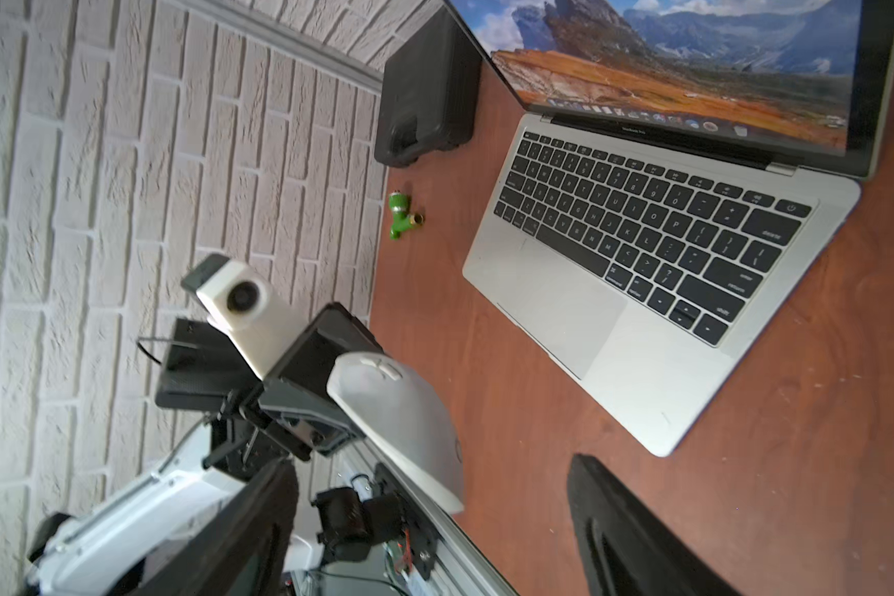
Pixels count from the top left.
- how far do my fingers have to go to hit the slim silver-grey laptop, each way
Use millimeters.
= 168 right, 88 up and 183 forward
